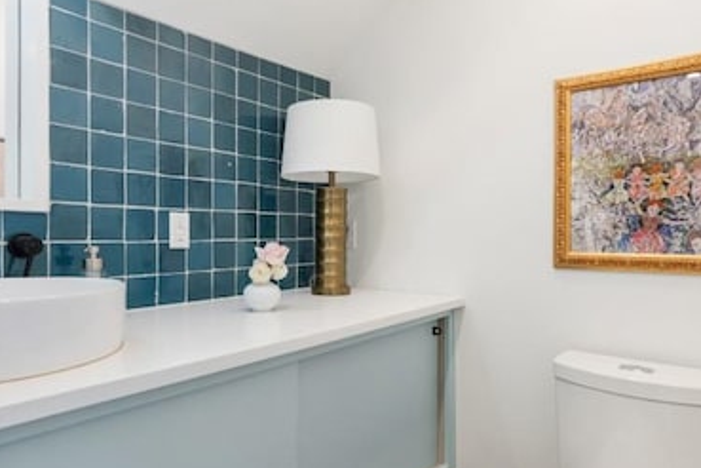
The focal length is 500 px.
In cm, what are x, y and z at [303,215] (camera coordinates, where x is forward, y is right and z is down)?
(200, -19, -7)

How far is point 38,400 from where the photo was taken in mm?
684

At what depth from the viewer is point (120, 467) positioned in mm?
824

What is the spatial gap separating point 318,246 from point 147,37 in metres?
0.95

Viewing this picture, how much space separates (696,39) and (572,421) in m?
1.04

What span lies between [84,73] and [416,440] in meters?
1.44

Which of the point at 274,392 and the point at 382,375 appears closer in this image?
the point at 274,392

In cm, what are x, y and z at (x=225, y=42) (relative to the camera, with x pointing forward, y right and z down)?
(168, -42, -64)

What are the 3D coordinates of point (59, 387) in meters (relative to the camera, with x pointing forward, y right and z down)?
(0.73, -0.42, 0.22)

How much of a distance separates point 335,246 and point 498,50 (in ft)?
2.78

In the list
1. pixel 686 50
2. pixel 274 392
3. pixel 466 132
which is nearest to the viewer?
pixel 274 392

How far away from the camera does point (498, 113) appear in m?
1.62

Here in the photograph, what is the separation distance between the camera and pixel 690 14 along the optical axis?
1319 mm

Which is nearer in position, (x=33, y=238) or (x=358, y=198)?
(x=33, y=238)

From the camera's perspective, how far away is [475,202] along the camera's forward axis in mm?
1670

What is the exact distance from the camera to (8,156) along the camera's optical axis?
1.27 metres

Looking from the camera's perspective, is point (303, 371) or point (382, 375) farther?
point (382, 375)

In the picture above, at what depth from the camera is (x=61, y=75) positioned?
1.29 metres

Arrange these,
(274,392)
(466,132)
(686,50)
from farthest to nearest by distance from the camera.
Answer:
(466,132), (686,50), (274,392)

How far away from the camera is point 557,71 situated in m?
1.52

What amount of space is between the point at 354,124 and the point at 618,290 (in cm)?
94

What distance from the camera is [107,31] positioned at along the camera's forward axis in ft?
4.51

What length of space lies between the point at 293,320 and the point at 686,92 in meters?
1.18
